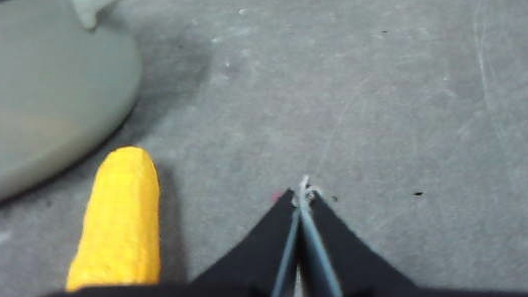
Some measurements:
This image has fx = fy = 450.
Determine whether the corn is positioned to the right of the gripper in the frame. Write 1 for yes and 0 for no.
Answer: 0
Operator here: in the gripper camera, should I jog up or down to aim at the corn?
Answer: Down.
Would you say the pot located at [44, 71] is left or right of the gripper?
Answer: Left.
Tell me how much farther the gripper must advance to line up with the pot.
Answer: Approx. 16.3 cm.
